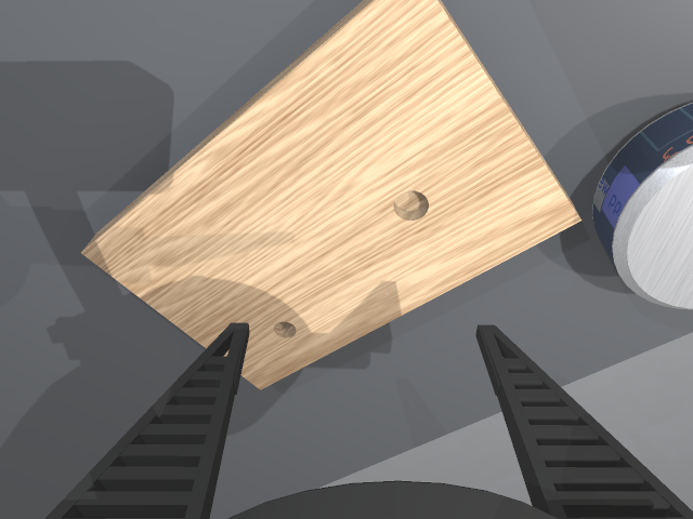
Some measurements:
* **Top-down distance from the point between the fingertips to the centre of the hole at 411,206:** 1.7 centimetres
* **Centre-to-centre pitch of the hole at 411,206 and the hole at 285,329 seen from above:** 9.7 centimetres
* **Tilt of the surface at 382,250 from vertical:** 90°
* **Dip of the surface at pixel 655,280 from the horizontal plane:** 0°
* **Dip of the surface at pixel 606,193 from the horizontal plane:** 90°
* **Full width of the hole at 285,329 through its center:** 1.2 centimetres
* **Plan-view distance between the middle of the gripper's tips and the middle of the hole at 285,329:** 8.4 centimetres
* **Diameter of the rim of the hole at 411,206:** 1.5 centimetres
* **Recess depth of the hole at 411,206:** 0.8 centimetres
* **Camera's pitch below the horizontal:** 53°
